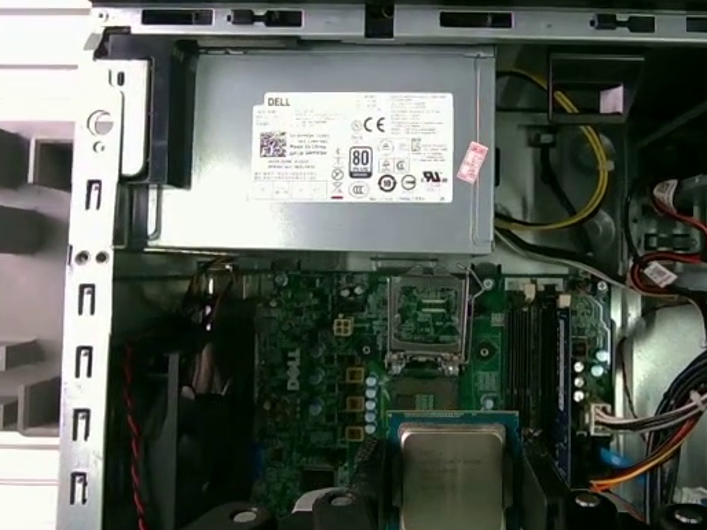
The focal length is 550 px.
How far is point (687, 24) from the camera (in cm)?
20.1
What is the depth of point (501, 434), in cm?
15.0
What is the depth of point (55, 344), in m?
0.358
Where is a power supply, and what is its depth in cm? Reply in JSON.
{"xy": [318, 172], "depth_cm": 20.9}
